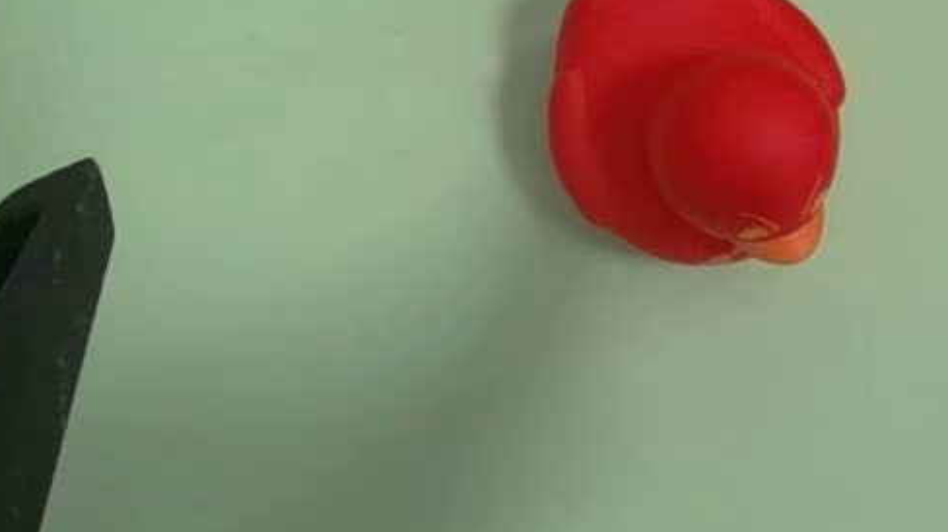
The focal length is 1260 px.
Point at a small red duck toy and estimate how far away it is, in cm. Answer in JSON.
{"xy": [700, 78], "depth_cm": 17.7}
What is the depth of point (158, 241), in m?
0.215
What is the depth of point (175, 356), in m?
0.213
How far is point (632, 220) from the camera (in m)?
0.195
